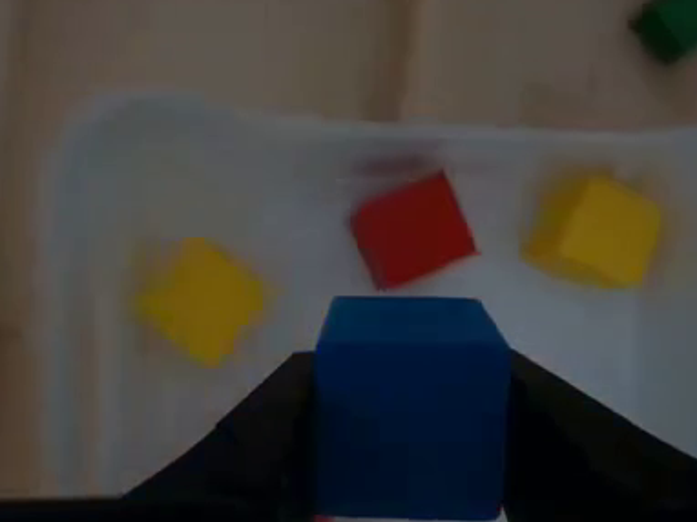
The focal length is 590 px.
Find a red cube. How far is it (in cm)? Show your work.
Pixel: (409, 229)
Edges: (392, 188), (430, 275)
Size in pixels = √((430 − 392)² + (275 − 188)²) = 95 px
True size ≈ 3.0 cm
Distance = focal length × true size / size in pixels = 590 × 3.0 / 95 = 18.6 cm
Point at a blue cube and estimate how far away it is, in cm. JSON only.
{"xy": [413, 407], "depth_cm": 8.6}
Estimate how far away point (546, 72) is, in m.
0.225
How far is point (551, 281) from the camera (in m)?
0.226
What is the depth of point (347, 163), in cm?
21.1
